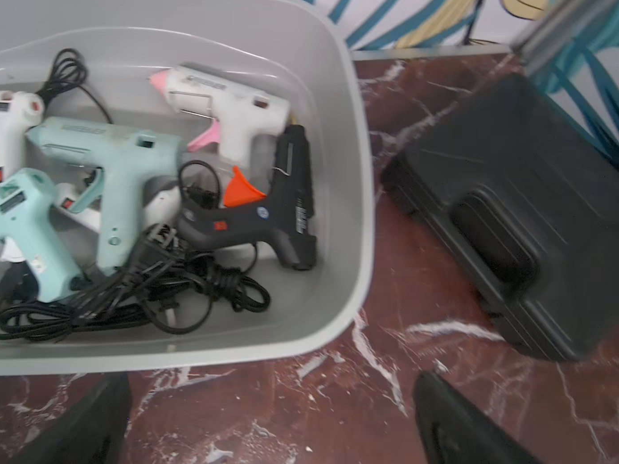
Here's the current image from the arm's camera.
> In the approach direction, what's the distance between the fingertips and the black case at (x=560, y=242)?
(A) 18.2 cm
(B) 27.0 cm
A
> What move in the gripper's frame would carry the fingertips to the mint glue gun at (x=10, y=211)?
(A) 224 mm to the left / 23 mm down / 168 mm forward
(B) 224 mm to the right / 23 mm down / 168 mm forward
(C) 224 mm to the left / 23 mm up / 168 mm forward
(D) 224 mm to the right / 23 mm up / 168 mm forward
A
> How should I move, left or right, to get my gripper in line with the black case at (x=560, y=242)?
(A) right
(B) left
A
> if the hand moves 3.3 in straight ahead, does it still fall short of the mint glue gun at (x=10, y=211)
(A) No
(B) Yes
B
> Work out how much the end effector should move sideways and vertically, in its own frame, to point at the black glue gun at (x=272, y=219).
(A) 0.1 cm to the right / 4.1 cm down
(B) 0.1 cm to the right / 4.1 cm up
A
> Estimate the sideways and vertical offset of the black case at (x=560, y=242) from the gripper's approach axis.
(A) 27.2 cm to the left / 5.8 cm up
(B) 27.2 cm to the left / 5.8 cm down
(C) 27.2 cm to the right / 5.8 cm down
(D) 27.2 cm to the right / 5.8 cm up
C
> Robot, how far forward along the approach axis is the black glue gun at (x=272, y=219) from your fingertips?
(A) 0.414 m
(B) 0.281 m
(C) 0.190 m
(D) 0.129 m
C
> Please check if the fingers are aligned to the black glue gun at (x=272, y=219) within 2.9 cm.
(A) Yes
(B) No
B
